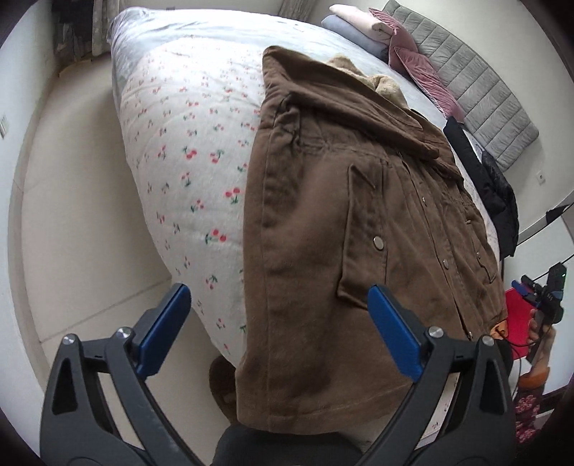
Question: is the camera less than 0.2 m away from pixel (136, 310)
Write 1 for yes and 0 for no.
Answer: 0

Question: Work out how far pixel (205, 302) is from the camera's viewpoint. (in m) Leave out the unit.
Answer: 0.174

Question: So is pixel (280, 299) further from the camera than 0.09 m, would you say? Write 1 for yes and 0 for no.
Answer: 1

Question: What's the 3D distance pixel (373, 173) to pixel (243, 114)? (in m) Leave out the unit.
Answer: 0.178

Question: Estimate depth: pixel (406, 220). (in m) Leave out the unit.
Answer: 0.252

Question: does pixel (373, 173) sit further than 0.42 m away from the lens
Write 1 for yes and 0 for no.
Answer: 0

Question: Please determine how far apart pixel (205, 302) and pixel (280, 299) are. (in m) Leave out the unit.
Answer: 0.074

